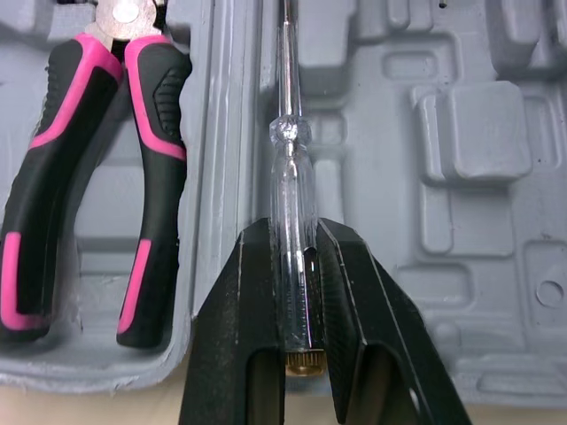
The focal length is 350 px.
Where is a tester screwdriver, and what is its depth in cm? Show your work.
Pixel: (291, 167)
Edges: (270, 189), (313, 187)
Apparent size = √((313 - 270)² + (189 - 187)²) = 43 px
Physical size ≈ 1.2 cm
Depth = focal length · physical size / apparent size = 350 · 1.2 / 43 = 9.8 cm
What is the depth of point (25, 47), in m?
0.131
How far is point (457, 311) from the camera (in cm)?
11.0
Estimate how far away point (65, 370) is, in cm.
9.0
